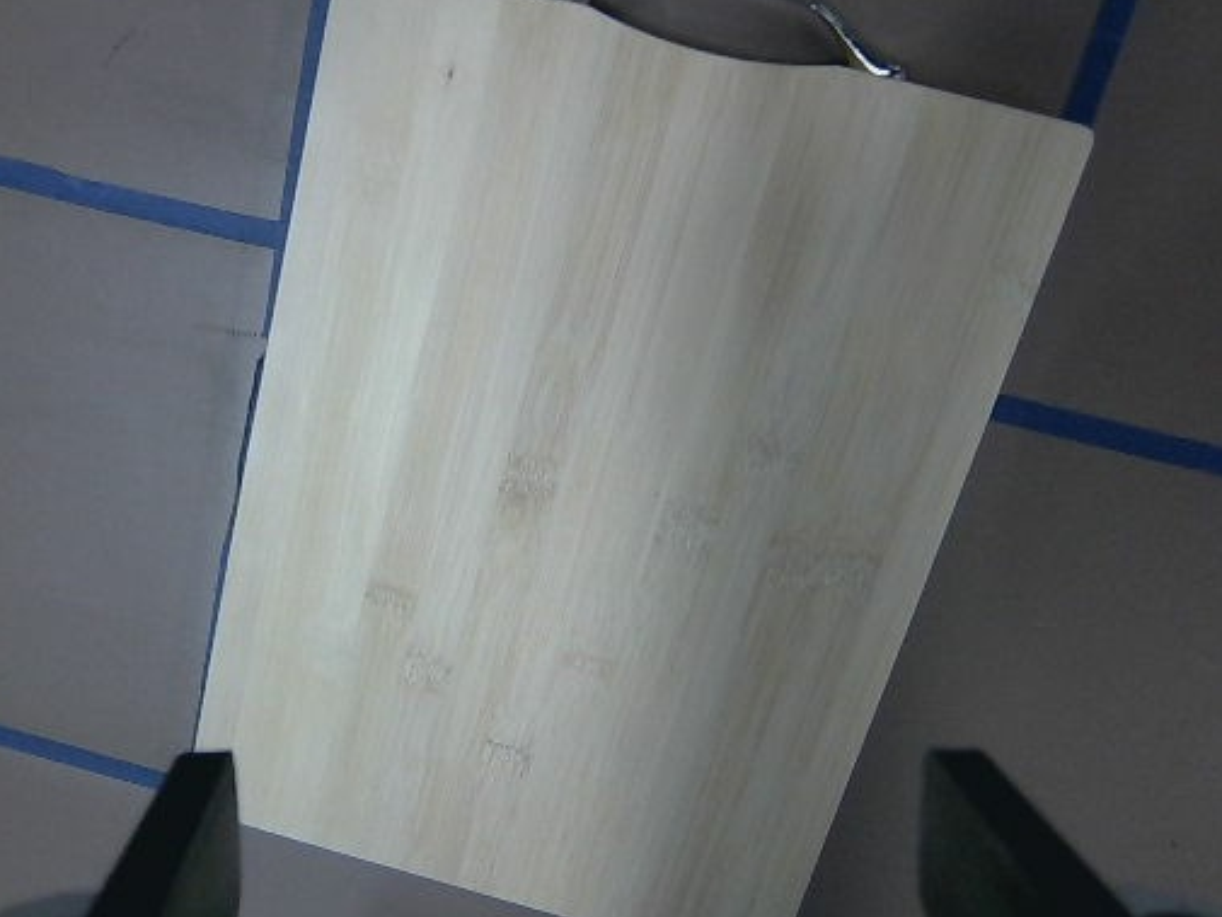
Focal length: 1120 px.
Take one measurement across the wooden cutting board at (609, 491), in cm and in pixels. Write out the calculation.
True size ~ 32.2 cm
Opposite edges: (512, 899), (714, 57)
Apparent size = sqrt((714 - 512)**2 + (899 - 57)**2) = 866 px
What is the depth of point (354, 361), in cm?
39.2
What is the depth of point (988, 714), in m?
0.410
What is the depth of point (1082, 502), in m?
0.385
